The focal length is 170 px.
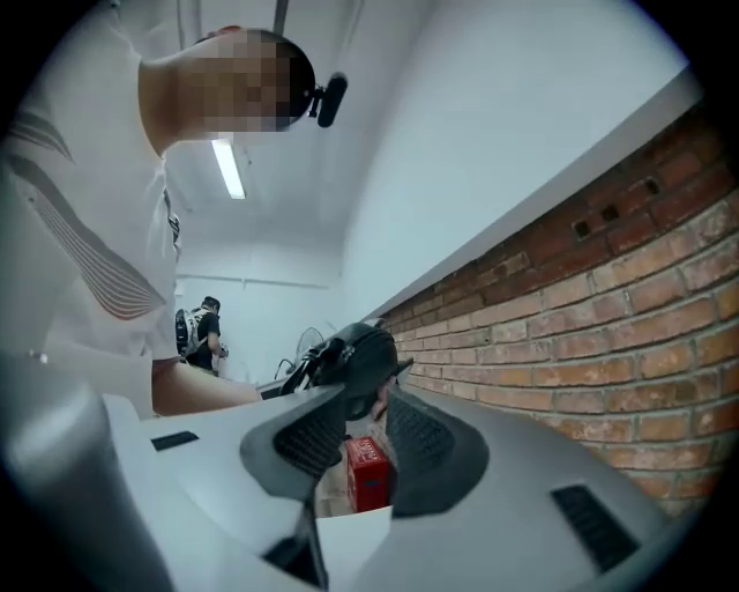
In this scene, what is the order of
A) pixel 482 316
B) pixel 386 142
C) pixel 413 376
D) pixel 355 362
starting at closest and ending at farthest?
pixel 355 362, pixel 482 316, pixel 413 376, pixel 386 142

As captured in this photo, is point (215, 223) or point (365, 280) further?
point (215, 223)

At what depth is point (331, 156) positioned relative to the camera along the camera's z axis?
159.1 cm

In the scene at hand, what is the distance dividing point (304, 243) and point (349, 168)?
1387mm

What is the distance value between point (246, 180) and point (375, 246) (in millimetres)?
2144

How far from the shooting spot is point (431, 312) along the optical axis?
2.461 feet

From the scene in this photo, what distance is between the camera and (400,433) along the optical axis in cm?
8.3

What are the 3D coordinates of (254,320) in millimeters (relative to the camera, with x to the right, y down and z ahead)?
(-1511, 280, 2088)

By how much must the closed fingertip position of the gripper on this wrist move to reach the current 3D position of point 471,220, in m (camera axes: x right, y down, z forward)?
(0.271, -0.255, 0.275)

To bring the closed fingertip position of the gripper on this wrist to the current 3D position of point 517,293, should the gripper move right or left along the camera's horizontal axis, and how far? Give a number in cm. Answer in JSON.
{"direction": "right", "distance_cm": 40.6}

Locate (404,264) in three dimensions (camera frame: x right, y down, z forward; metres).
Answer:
(0.157, -0.151, 0.720)

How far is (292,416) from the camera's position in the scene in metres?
0.061

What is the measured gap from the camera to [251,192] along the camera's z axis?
1942 millimetres

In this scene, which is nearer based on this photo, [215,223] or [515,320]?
[515,320]

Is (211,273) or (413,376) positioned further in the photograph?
(211,273)

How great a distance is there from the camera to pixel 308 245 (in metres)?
2.697

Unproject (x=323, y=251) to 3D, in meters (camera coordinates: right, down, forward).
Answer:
(-0.718, -0.795, 2.756)

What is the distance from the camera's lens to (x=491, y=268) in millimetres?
465

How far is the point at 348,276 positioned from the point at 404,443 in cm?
200.1

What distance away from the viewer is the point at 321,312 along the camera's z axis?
2.447 metres

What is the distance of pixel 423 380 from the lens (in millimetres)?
741

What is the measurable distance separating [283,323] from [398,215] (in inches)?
80.72

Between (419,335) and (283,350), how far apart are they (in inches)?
75.80

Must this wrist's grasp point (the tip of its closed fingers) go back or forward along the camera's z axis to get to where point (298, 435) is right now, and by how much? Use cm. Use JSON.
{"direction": "back", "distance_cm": 4.9}

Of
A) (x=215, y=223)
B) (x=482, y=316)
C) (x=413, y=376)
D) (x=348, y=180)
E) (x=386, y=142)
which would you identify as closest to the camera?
(x=482, y=316)

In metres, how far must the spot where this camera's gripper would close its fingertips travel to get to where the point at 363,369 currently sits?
0.014

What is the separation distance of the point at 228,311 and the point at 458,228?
2.687 meters
